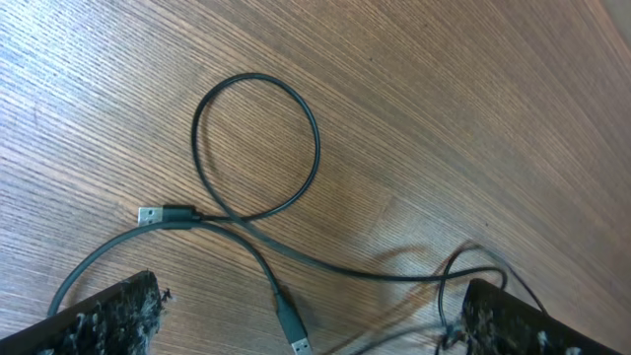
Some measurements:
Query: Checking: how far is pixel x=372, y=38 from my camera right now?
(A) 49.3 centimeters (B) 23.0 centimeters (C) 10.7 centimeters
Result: B
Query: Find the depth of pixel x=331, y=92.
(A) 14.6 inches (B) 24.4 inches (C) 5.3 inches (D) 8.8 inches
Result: D
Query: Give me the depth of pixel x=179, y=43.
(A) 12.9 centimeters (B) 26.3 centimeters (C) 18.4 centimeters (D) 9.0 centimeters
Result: C
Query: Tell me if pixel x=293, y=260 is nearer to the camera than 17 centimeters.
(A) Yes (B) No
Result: B
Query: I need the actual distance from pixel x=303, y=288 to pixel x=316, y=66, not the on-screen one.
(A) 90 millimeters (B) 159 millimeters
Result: B
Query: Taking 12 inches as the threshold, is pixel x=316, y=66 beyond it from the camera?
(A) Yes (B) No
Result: B
